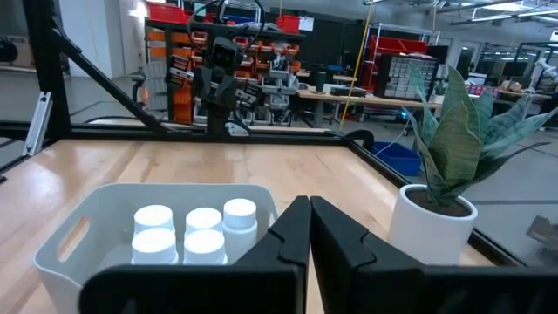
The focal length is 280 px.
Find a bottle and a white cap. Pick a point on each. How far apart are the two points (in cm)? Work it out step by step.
Bottle: at (204, 241), depth ≈ 24.9 cm
White cap: at (239, 209), depth ≈ 30.2 cm
Offset across the image ≈ 2.9 cm
Depth offset = 30.2 - 24.9 = 5.3 cm
Distance = √(offset across the image² + depth offset²) = √(2.9² + 5.3²) = 6.0 cm
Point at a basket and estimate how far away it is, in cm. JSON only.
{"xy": [101, 216], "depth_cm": 31.0}
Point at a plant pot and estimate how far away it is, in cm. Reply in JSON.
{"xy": [429, 235], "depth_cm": 34.3}
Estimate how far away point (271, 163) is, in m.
0.641
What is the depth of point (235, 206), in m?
0.308
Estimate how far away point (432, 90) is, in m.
2.764
